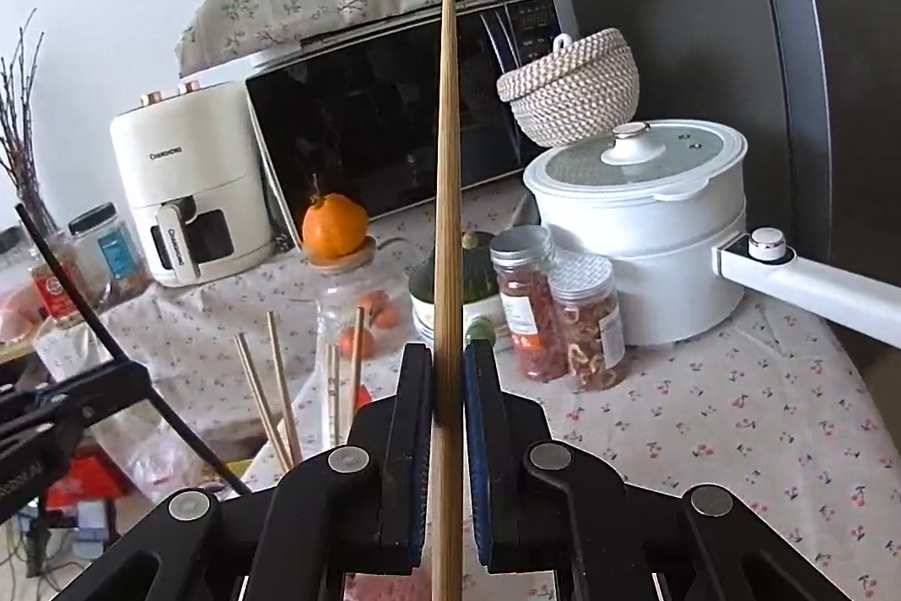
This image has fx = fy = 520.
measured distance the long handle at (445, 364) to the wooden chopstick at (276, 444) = 23.6cm
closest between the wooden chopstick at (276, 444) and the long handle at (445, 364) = the long handle
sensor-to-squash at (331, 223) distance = 57.6cm
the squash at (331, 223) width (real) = 7.5cm
